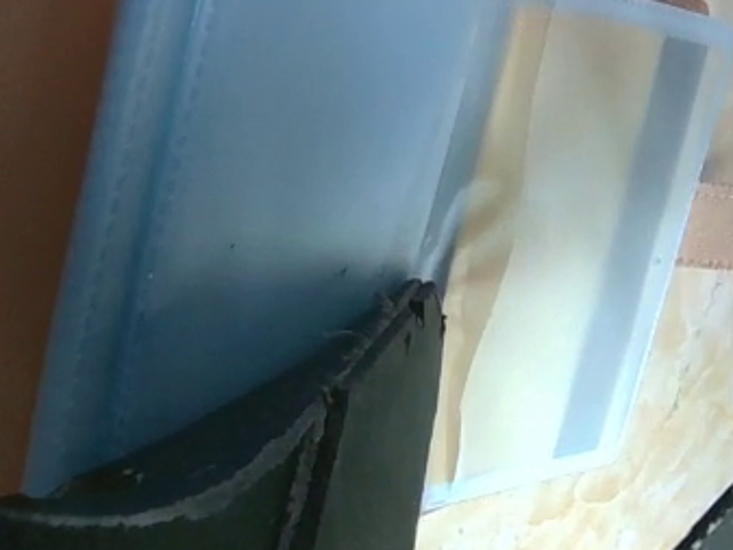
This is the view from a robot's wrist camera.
What's the distance from my viewpoint to the light blue card at column 279, row 161?
Answer:
Around 11.6 cm
What's the distance from my viewpoint to the surface at column 533, row 381?
Answer:
Around 18.3 cm
What's the distance from my viewpoint to the surface at column 364, row 459?
Answer:
Around 10.4 cm
What's the distance from my viewpoint to the surface at column 442, row 170?
Answer:
Around 14.4 cm
What's the distance from my viewpoint to the surface at column 314, row 101?
Answer:
Around 11.7 cm
